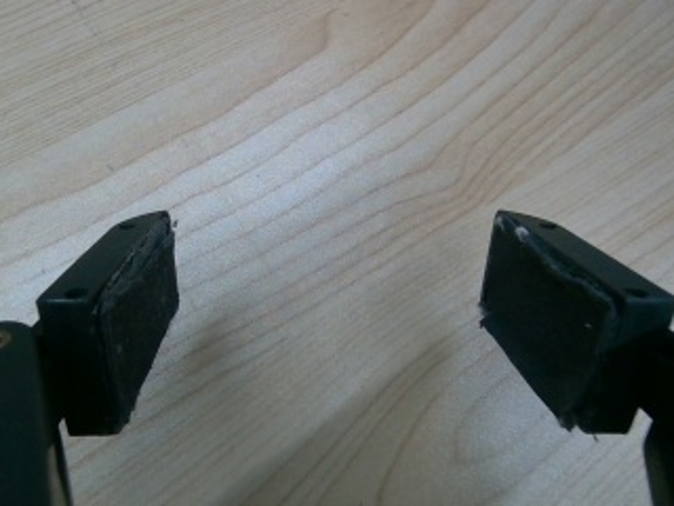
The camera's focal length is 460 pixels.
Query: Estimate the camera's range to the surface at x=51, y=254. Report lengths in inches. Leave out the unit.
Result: 4.6
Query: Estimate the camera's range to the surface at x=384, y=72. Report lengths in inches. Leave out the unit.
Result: 5.9
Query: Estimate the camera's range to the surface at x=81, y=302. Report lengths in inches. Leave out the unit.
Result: 2.5
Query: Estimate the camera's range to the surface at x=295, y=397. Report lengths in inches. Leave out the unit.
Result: 4.3
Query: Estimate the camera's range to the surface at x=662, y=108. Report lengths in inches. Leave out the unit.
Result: 6.0
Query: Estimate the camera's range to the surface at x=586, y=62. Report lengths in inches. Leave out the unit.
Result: 6.2
